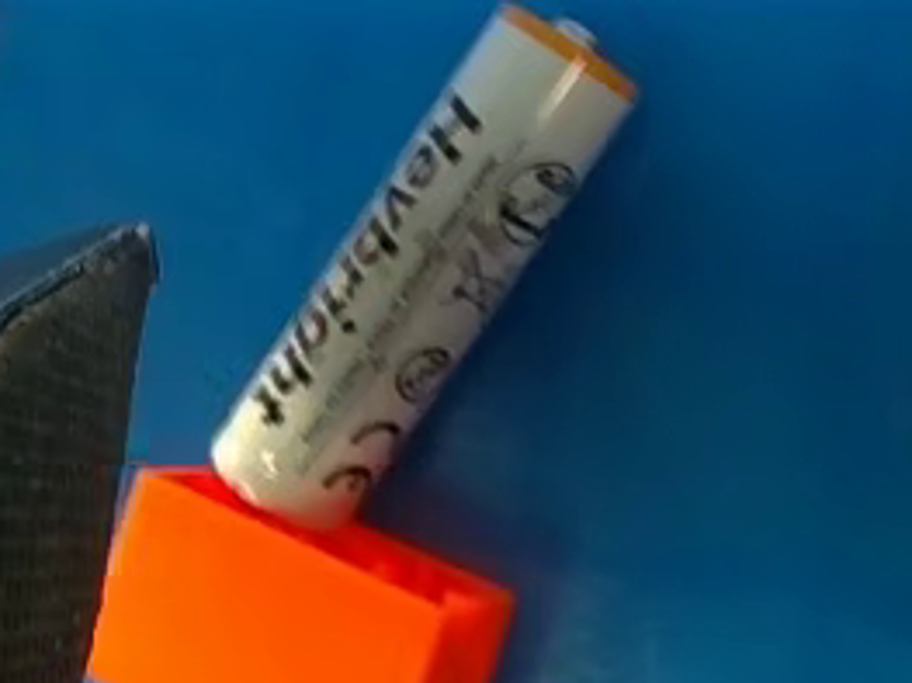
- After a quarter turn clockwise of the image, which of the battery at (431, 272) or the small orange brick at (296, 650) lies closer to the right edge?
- The battery.
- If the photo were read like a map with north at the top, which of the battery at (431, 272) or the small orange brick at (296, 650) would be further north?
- The battery.
